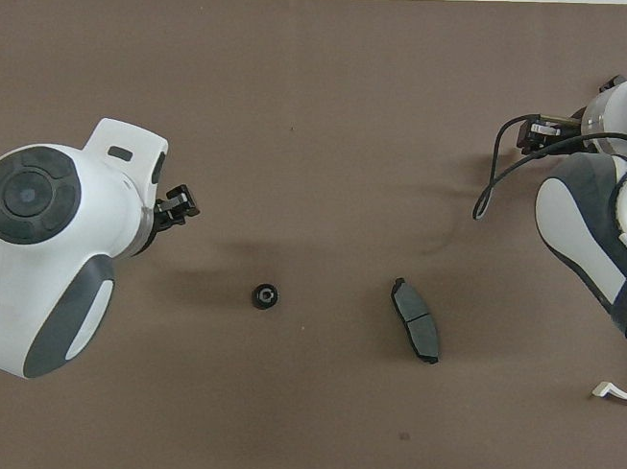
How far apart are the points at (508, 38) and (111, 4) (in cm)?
56.1
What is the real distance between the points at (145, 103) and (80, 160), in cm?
45.7
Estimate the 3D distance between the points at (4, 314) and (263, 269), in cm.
44.0
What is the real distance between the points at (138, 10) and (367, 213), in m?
0.43
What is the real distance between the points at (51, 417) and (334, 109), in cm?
55.5
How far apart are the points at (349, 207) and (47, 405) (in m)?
0.47
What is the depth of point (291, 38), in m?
0.93
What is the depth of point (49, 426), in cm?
84.8
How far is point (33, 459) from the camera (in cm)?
83.8
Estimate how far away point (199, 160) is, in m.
0.90
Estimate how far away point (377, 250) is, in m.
0.89
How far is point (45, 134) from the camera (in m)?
0.89
